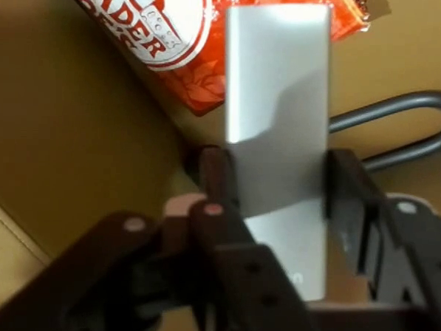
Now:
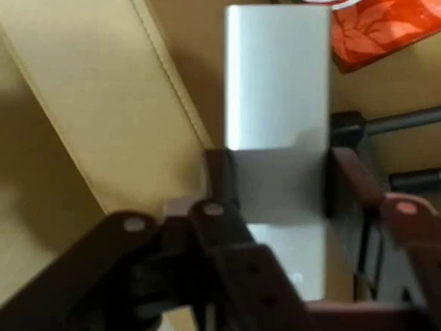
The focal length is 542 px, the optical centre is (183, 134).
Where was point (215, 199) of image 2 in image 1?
on the gripper
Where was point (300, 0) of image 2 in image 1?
[142, 61]
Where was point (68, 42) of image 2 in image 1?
out of view
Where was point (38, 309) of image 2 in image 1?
on the gripper
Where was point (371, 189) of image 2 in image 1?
on the gripper
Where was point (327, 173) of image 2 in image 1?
on the gripper
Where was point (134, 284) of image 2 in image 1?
on the gripper
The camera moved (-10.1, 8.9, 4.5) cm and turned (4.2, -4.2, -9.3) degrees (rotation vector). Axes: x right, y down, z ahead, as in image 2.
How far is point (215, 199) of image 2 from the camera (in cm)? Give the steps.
In image 1: it moves with the camera, so can't triangulate
Depth by eye: about 13.2 cm
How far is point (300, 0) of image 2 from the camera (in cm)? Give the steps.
In image 1: (142, 61)
Lens distortion: small
Corrected for the turn = (142, 61) rotated by (-4.2, 4.2, 9.3) degrees = (191, 99)
Disparity in x = 191 - 300 = -109 px
Pixels from centre = 191 - 183 = 8 px
Depth = (focal length * move right - pixels from centre * move ahead) / disparity = (542 * (-10.1) - 8 * 4.5) / (-109) = (-5474.2 - 36) / (-109) = -5510.2 / (-109) = 50.6 cm
